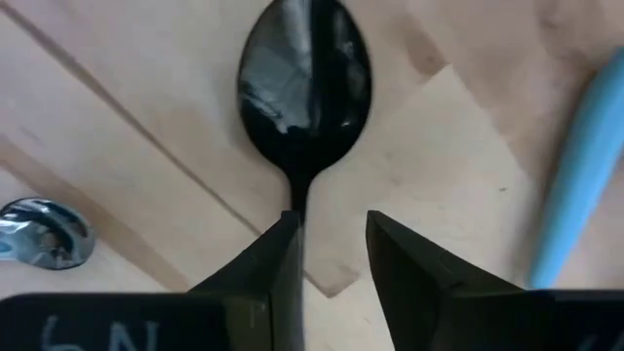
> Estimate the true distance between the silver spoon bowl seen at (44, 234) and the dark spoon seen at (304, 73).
9.8 centimeters.
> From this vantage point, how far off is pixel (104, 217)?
11.4 centimeters.
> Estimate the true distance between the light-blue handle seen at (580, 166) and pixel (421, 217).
5.3 centimeters.
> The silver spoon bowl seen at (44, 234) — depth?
10.2 centimeters.
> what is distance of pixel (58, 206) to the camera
10.1 centimeters.
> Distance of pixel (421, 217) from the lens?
11.7 centimeters.
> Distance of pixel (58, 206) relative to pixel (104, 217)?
1.5 centimeters.
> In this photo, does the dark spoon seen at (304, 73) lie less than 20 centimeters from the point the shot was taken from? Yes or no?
Yes.
